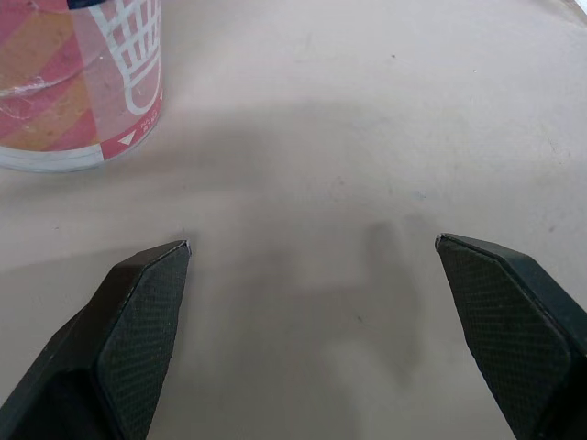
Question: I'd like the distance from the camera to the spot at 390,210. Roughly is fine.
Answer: 13 centimetres.

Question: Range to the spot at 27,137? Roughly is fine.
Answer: 10 centimetres.

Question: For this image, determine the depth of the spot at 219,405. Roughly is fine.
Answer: 9 centimetres.

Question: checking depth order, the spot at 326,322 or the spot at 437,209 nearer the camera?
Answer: The spot at 326,322.

